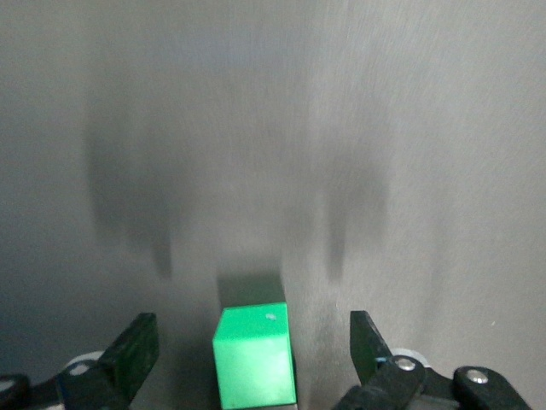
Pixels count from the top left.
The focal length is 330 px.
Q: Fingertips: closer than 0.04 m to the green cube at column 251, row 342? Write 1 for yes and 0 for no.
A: 1
